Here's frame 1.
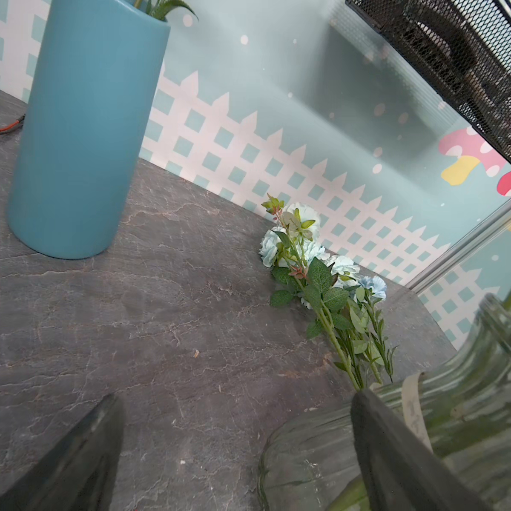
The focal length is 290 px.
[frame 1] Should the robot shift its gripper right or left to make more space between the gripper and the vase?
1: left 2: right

2

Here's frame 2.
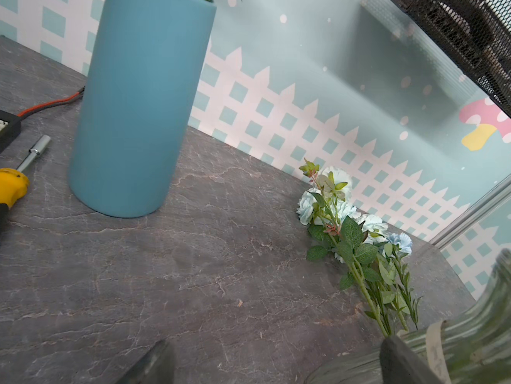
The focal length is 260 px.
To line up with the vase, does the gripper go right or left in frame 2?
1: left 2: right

1

